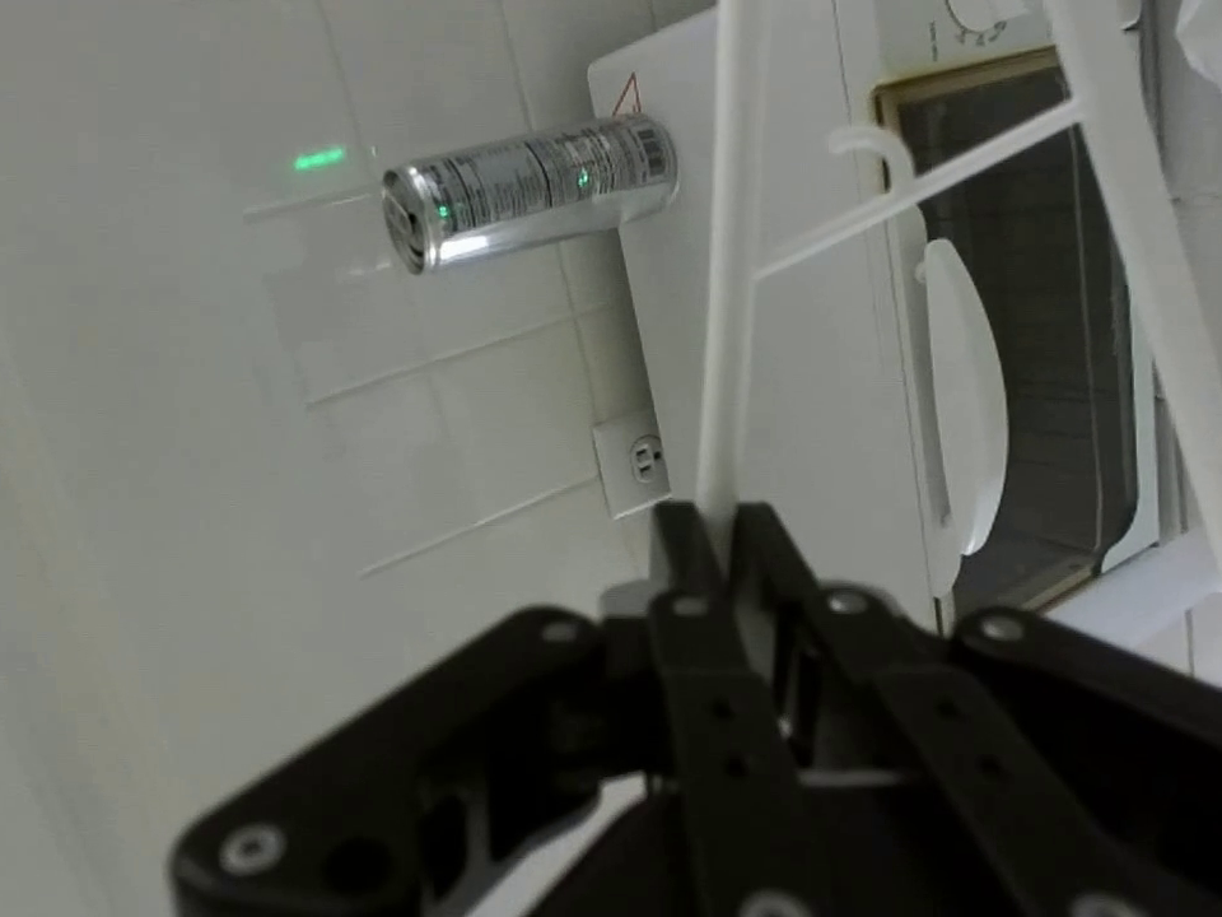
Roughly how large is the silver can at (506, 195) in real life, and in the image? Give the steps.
Physical size ≈ 16.3 cm
Edges: (387, 224), (675, 155)
Size in the image = sqrt((675 - 387)^2 + (224 - 155)^2) = 296 px
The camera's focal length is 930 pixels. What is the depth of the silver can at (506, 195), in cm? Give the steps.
Depth = focal length * physical size / size in the image = 930 * 16.3 / 296 = 51.2 cm
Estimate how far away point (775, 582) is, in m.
0.14
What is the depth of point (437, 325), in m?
0.59
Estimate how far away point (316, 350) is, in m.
0.56
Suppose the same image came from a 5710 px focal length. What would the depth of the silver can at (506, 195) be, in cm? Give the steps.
Depth = focal length * physical size / size in the image = 5710 * 16.3 / 296 = 314.4 cm
